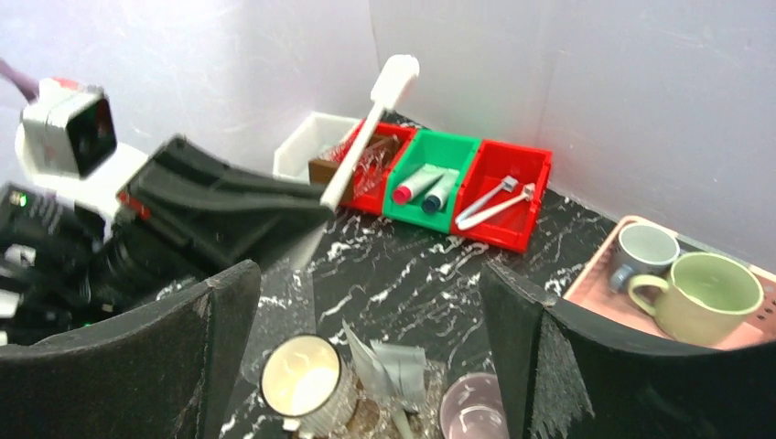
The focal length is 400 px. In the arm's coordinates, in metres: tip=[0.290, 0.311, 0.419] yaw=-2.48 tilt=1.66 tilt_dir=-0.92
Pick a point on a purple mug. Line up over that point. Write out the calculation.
Purple mug: at (471, 407)
Spot straight below the gripper: below the image
Error right in the image ≈ 0.049 m
Error up in the image ≈ 0.071 m
Image right, in the arm's axes = (cos(yaw), sin(yaw)) = (cos(-2.48), sin(-2.48)) = (-0.789, -0.614)
Image up, in the arm's axes = (-sin(yaw), cos(yaw)) = (0.614, -0.789)
Move = error right × image right + error up × image up = 0.049 × (-0.789, -0.614) + 0.071 × (0.614, -0.789) = (0.005, -0.086) m
Target = tip + move = (0.290, 0.311) + (0.005, -0.086) = (0.295, 0.225) m
Length of the move = √(0.005² + (-0.086)²) = 0.086 m
Lined up before the move (within 0.02 m)? 0.086 ≥ 0.02, so no
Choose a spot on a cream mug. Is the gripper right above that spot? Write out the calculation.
Cream mug: at (303, 384)
Spot straight below the gripper: below the image
Error right in the image ≈ -0.123 m
Error up in the image ≈ 0.081 m
Image right, in the arm's axes = (cos(yaw), sin(yaw)) = (cos(-2.48), sin(-2.48)) = (-0.789, -0.614)
Image up, in the arm's axes = (-sin(yaw), cos(yaw)) = (0.614, -0.789)
Move = error right × image right + error up × image up = -0.123 × (-0.789, -0.614) + 0.081 × (0.614, -0.789) = (0.147, 0.012) m
Target = tip + move = (0.290, 0.311) + (0.147, 0.012) = (0.437, 0.323) m
Length of the move = √(0.147² + 0.012²) = 0.147 m
Lined up (within 0.02 m)? 0.147 ≥ 0.02, so no
